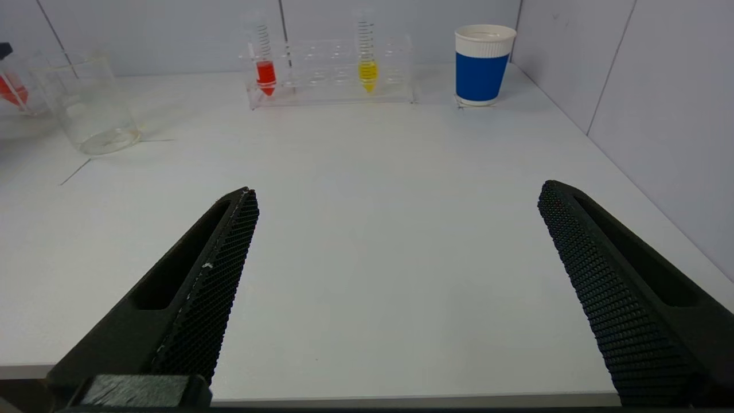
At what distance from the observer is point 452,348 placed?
233mm

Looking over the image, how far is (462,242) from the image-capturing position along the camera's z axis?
1.010 ft

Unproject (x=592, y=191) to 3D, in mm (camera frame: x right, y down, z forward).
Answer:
(214, -19, 358)

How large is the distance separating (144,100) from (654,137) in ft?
2.206

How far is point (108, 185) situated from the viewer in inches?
15.62

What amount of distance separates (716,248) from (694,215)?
0.031 meters

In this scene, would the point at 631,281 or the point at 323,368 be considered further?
the point at 323,368

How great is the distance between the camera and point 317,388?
0.712 ft

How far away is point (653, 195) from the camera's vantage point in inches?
13.41

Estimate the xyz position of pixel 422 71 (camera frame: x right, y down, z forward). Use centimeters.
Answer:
(9.1, -24.0, 64.0)

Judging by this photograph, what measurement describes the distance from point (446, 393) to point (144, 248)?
270 millimetres

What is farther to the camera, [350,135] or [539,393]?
[350,135]

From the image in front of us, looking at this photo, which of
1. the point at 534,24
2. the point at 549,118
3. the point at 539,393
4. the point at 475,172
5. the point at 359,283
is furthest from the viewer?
the point at 534,24

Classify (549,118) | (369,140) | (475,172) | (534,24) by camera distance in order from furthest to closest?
(534,24) → (549,118) → (369,140) → (475,172)

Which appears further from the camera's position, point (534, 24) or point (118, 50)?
point (118, 50)

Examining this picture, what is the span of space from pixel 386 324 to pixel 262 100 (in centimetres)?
41.7

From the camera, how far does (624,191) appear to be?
0.356 m

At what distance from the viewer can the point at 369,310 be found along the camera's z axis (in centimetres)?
25.9

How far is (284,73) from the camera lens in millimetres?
627

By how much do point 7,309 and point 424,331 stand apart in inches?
11.87

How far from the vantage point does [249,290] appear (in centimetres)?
27.7

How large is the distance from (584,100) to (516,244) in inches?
10.05

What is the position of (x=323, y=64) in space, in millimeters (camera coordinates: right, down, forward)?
(-84, -266, 675)
